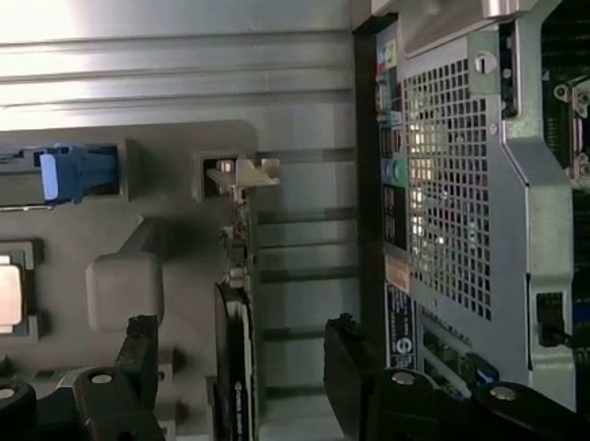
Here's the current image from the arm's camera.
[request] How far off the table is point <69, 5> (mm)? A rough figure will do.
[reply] 0 mm
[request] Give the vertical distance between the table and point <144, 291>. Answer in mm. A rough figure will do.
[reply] 147 mm
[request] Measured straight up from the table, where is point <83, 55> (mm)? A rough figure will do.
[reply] 0 mm
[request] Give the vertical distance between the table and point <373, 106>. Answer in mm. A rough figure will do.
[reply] 19 mm
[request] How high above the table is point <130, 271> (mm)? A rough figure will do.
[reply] 146 mm
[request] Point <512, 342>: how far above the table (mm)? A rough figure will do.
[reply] 157 mm
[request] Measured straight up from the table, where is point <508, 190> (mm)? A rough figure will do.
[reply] 157 mm
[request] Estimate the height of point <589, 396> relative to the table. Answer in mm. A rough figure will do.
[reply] 17 mm
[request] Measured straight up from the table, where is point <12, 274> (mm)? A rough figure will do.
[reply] 26 mm
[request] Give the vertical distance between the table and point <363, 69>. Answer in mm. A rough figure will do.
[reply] 18 mm
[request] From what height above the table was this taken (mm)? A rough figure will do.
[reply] 352 mm
